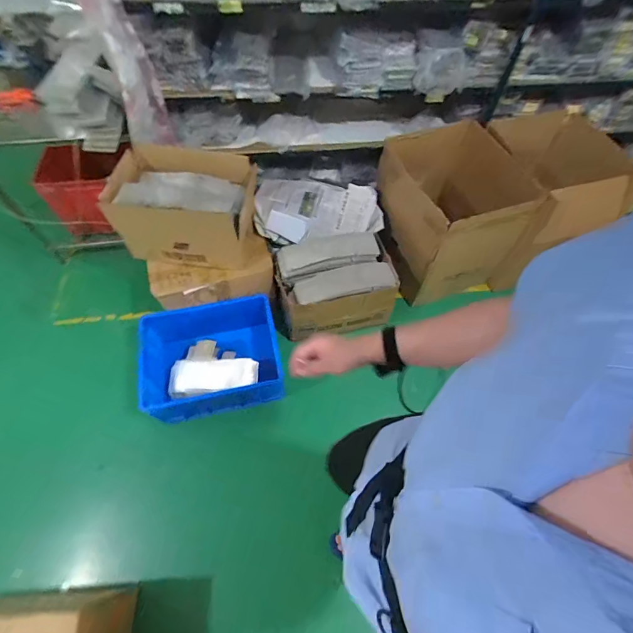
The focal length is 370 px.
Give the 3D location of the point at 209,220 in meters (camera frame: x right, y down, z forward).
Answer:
(-0.428, -0.381, 1.458)

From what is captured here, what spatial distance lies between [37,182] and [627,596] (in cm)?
248.4

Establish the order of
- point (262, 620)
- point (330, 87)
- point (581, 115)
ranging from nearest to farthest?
point (262, 620), point (330, 87), point (581, 115)

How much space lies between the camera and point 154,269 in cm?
158.8

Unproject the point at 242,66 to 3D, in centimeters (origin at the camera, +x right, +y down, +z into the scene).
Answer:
(-31.6, -107.6, 157.3)

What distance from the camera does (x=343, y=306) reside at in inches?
70.04

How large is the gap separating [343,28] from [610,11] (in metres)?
1.335

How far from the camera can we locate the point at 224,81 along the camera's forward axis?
5.343 ft

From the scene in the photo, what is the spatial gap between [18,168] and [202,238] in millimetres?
1128

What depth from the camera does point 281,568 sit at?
1.365 metres

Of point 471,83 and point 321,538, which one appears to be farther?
point 471,83

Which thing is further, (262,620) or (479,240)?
(479,240)

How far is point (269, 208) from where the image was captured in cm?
178.7

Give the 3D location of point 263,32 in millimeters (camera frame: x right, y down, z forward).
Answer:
(-214, -1148, 1481)

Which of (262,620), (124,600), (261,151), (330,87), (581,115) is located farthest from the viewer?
(581,115)

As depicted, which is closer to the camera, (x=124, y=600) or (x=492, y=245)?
(x=124, y=600)

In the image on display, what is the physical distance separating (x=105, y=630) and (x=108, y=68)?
1832mm

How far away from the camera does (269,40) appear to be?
1.519 m

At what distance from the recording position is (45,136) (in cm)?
174.4

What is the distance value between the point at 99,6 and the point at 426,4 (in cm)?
128.6

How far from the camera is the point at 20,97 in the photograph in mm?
1601

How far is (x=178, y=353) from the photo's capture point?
1.729m

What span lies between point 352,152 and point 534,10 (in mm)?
1045
